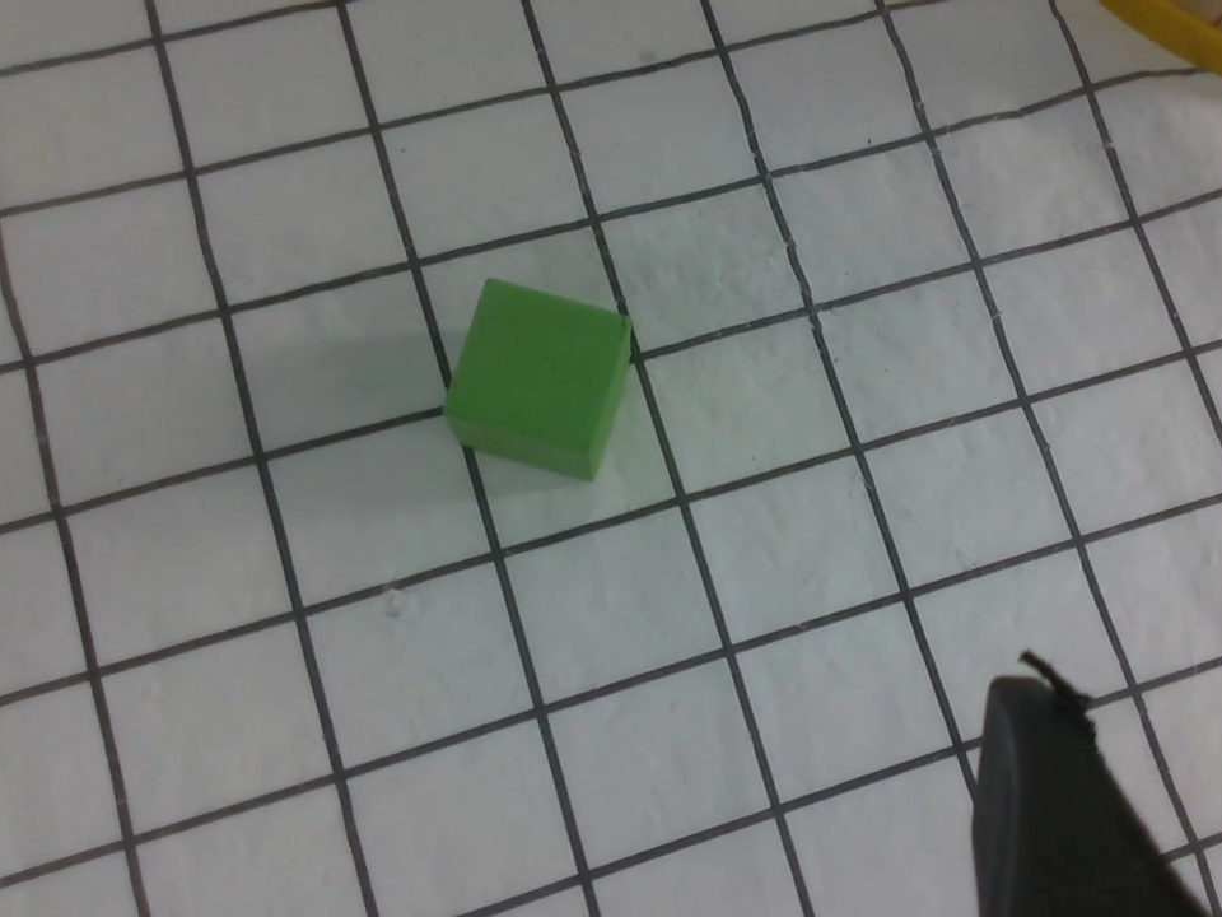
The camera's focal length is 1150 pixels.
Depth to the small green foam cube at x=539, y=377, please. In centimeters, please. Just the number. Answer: 26.2
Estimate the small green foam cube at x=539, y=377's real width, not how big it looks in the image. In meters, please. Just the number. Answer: 0.037
